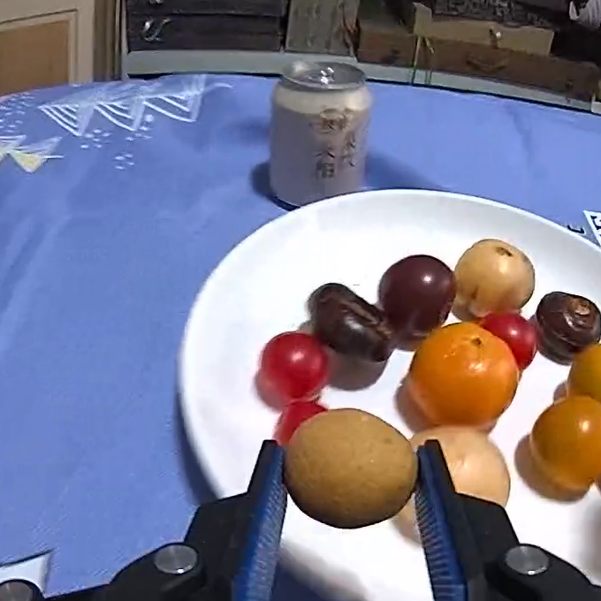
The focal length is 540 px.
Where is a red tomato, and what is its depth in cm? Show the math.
Position in the image: (515, 330)
Edge pixels: (496, 312), (534, 355)
Apparent size = sqrt((534 - 496)^2 + (355 - 312)^2) = 57 px
True size ≈ 2.8 cm
Distance from the camera = focal length * true size / apparent size = 540 * 2.8 / 57 = 26.5 cm
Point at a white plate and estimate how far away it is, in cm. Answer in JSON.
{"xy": [255, 294], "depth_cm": 26.1}
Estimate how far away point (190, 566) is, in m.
0.075
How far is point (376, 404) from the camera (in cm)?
24.3
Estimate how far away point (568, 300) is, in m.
0.273
